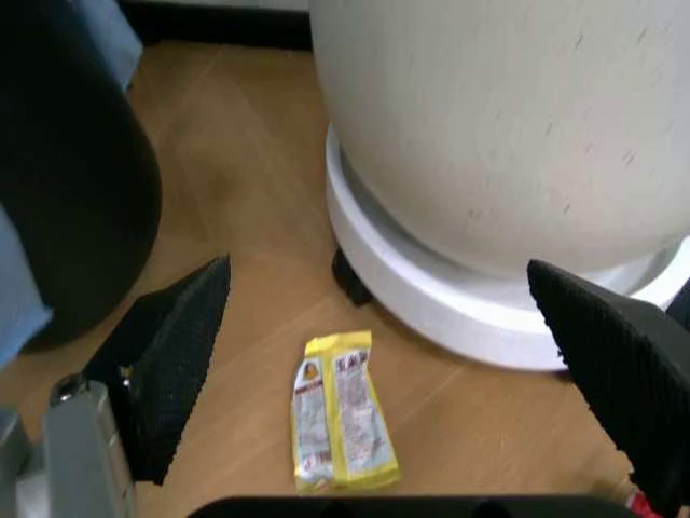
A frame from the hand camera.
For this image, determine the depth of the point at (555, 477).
374 mm
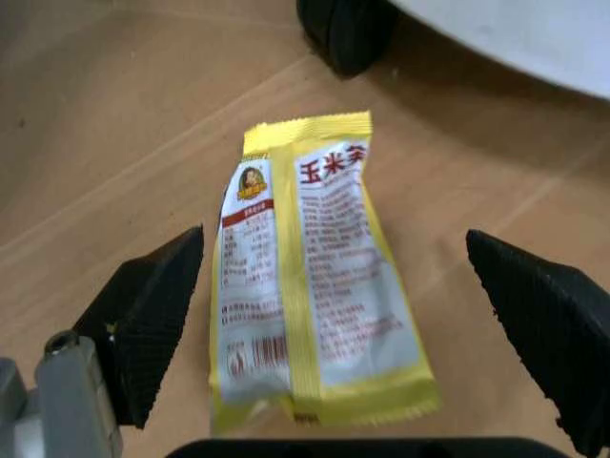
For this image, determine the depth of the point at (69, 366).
62 mm
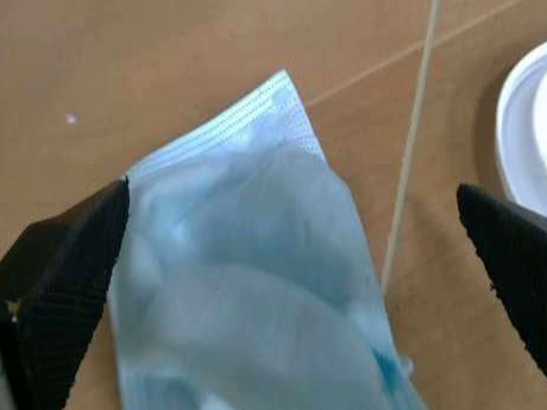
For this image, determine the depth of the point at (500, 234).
106 mm
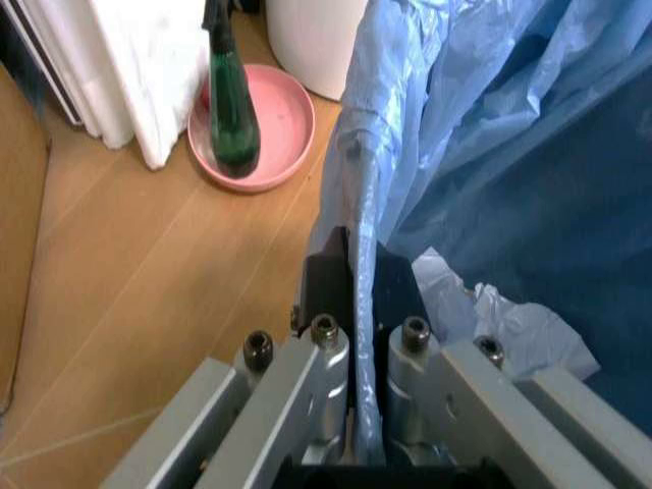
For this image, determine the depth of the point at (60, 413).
416 mm
